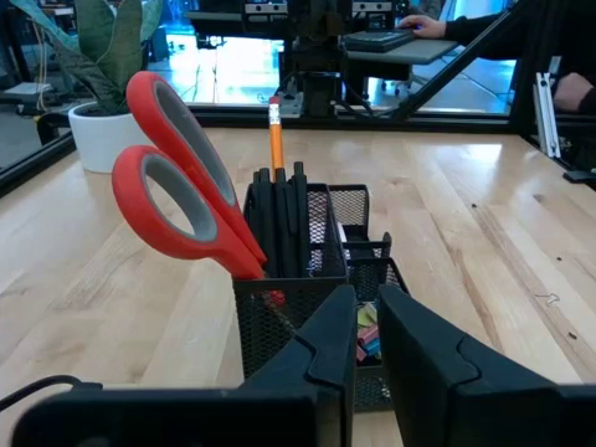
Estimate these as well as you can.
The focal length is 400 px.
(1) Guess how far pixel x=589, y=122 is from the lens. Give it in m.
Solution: 0.680 meters
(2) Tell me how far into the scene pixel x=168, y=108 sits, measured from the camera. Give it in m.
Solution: 0.166 meters
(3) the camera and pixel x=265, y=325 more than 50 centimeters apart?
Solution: No
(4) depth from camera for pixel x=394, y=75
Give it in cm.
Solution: 106.5 centimeters
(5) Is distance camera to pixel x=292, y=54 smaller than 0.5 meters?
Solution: No
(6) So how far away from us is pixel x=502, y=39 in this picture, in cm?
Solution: 68.1 centimeters
